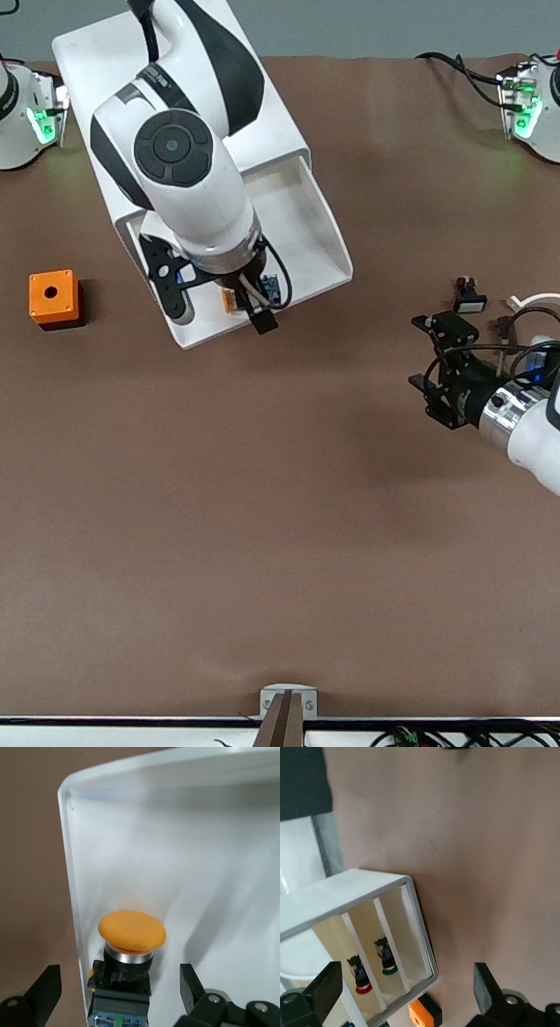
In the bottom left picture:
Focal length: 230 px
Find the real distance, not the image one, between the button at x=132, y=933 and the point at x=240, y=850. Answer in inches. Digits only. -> 3.1
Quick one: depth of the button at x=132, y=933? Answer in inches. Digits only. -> 4.8
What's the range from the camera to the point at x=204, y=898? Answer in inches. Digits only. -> 5.5
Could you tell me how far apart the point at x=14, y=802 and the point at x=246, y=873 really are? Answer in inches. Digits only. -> 12.7
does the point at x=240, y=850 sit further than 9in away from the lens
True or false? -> false
